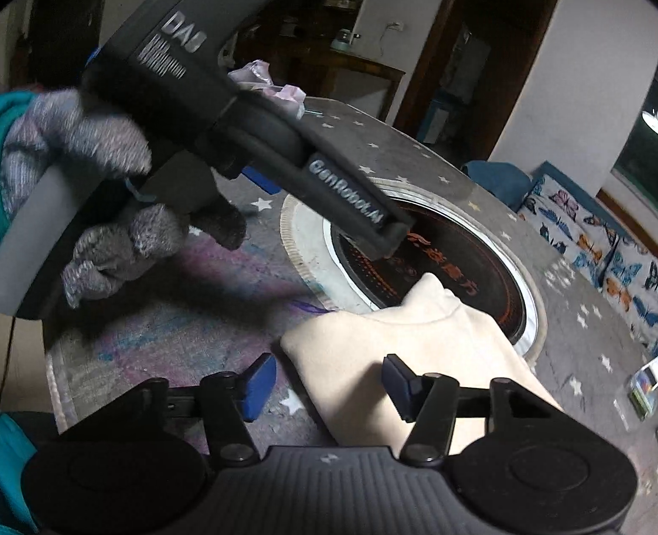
The spot at pixel (218, 263) sits 22.5 cm from the camera.
From the viewpoint of this photo, the spot at pixel (381, 86) is 234.8 cm away.
The spot at pixel (483, 190) sits 56.0 cm from the camera.
Between the spot at pixel (264, 83) and the spot at pixel (169, 131), the one that lies farther from the camera is the spot at pixel (264, 83).
